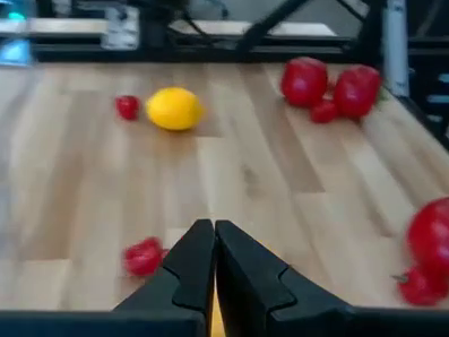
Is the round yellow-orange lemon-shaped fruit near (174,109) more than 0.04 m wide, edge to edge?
yes
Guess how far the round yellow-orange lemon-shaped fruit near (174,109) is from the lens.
0.432 m
